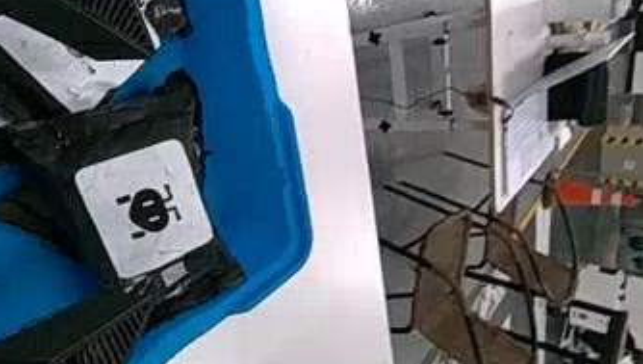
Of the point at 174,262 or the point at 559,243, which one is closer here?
the point at 174,262

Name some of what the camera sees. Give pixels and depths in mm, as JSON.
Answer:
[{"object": "printed label", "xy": [143, 208], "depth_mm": 220}]

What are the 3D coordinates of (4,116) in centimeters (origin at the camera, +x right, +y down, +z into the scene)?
(-15.8, -3.3, 20.0)

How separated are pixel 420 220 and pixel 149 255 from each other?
227.6cm

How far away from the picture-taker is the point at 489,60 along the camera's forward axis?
0.959 meters

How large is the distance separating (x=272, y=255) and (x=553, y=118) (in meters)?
1.277

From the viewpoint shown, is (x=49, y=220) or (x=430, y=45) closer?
(x=49, y=220)

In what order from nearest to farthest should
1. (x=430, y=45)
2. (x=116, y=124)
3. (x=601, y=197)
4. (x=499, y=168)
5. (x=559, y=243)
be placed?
(x=116, y=124) → (x=499, y=168) → (x=430, y=45) → (x=601, y=197) → (x=559, y=243)

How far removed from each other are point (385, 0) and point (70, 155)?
1.942 m

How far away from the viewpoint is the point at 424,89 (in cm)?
216.1

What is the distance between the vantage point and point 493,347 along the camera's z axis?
5.136 feet

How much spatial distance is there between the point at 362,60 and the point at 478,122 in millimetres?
761

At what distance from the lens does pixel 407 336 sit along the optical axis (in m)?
2.456

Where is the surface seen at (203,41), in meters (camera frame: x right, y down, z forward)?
(-0.081, -0.097, 0.281)

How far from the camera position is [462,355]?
145.2 cm

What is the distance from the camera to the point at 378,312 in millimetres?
575

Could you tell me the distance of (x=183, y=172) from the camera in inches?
9.14

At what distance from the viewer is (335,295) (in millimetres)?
491
